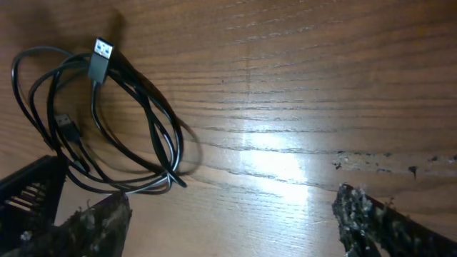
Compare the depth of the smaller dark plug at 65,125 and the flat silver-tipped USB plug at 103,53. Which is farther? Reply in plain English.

The smaller dark plug is the farther one.

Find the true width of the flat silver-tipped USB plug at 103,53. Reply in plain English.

Roughly 15 mm.

